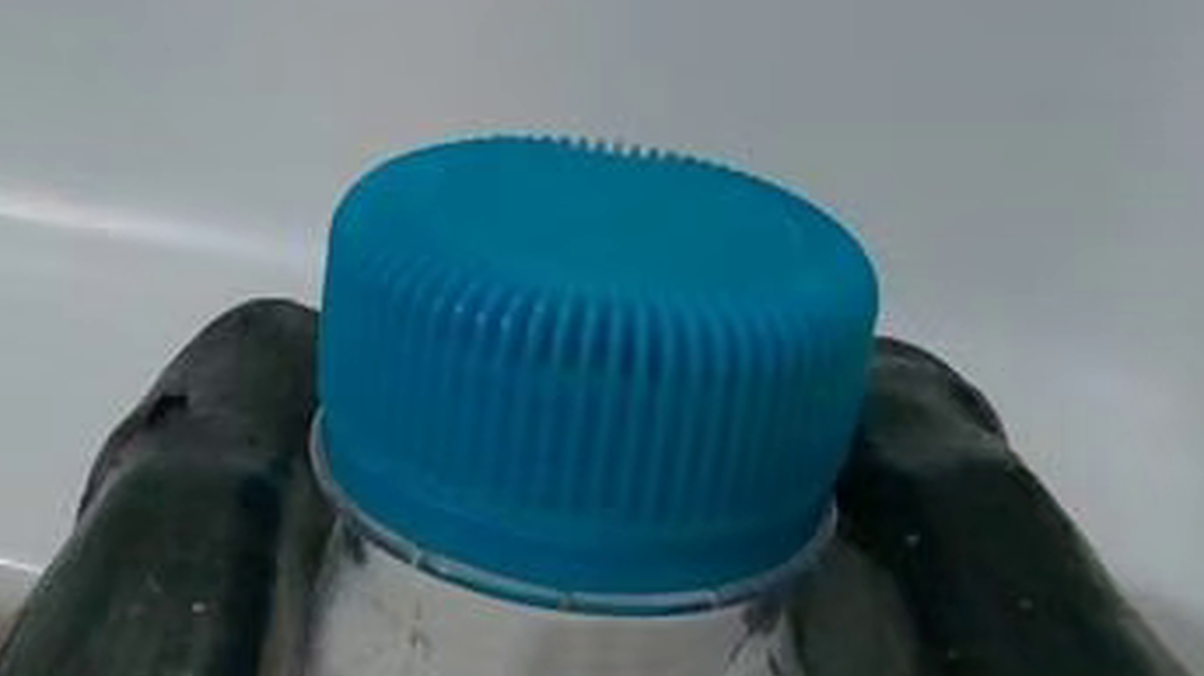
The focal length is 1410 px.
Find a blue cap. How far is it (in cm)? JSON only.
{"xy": [596, 355], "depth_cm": 6.5}
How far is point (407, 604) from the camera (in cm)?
7.2
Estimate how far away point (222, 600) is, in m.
0.063
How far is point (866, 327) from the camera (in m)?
0.071
